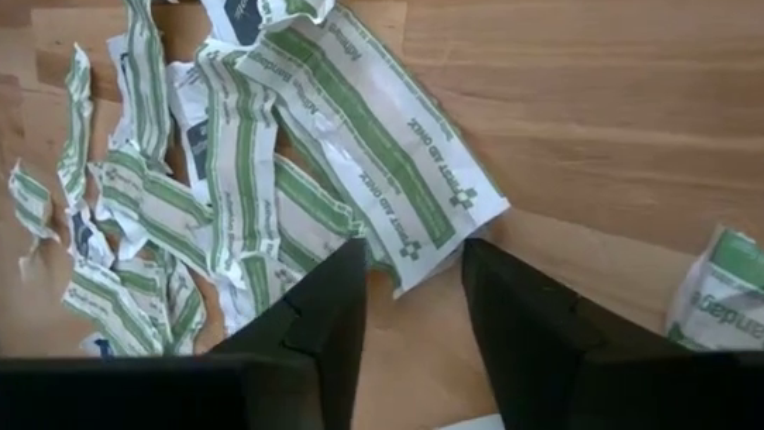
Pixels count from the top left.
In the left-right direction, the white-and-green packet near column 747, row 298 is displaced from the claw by 5 centimeters to the right.
